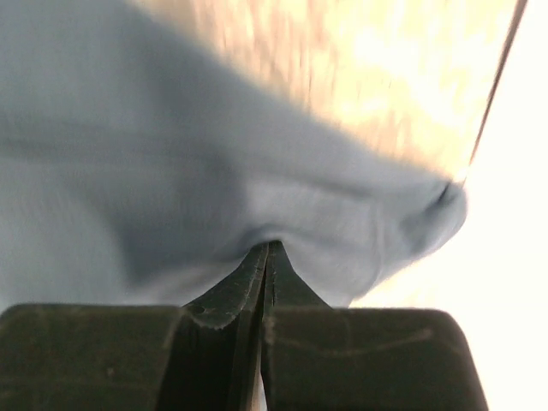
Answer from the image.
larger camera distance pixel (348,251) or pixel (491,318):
pixel (491,318)
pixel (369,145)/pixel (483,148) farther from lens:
pixel (483,148)
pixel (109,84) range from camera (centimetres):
8.7
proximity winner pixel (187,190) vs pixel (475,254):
pixel (187,190)
